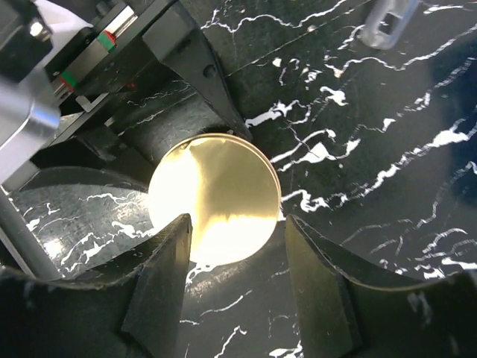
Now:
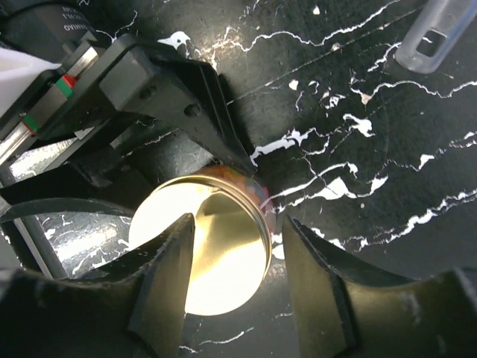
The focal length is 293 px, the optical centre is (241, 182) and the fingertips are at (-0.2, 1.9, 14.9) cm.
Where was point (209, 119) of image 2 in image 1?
[221, 81]
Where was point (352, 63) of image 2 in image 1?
[325, 42]
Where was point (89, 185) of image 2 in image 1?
[98, 158]
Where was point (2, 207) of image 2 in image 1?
[30, 172]
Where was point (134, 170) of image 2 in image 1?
[131, 147]
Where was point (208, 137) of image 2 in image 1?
[218, 100]
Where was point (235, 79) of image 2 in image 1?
[225, 57]
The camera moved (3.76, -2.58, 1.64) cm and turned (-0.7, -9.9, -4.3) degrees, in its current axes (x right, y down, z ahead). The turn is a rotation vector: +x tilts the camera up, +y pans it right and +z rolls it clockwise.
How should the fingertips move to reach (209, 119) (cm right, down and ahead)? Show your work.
In image 1: (221, 81)
Lens distortion: small
Without the rotation = (221, 81) rotated by (0.7, 9.9, 4.3) degrees = (280, 77)
Parallax in x = 280 - 209 = 71 px
Pixels from centre = 280 - 241 = 39 px
Depth = (focal length × move right - pixels from centre × move ahead) / parallax = (293 × 3.76 - 39 × 1.64) / 71 = (1101.68 - 63.96) / 71 = 1037.72 / 71 = 14.6 cm
Right of the camera = (x - centre x) × depth / focal length = (209 - 241) × 14.6 / 293 = -1.6 cm
Down from the camera = (y - centre y) × depth / focal length = (119 - 182) × 14.6 / 293 = -3.1 cm
From the fingertips = (right, down, depth) - fingertips = (-1.6, -3.1, 14.6) - (-0.2, 1.9, 14.9) = (-1.4, -5.0, -0.3) cm
Would closing now pinch that exact spot? no
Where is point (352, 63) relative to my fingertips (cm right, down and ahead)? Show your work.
In image 1: (325, 42)
Lens distortion: small
Without the rotation = (325, 42) rotated by (0.7, 9.9, 4.3) degrees = (396, 36)
Parallax in x = 396 - 352 = 44 px
Pixels from centre = 396 - 241 = 155 px
Depth = (focal length × move right - pixels from centre × move ahead) / parallax = (293 × 3.76 - 155 × 1.64) / 44 = (1101.68 - 254.2) / 44 = 847.48 / 44 = 19.3 cm
Right of the camera = (x - centre x) × depth / focal length = (352 - 241) × 19.3 / 293 = 7.3 cm
Down from the camera = (y - centre y) × depth / focal length = (63 - 182) × 19.3 / 293 = -7.8 cm
From the fingertips = (right, down, depth) - fingertips = (7.3, -7.8, 19.3) - (-0.2, 1.9, 14.9) = (7.5, -9.7, 4.4) cm
Would closing now pinch that exact spot? no
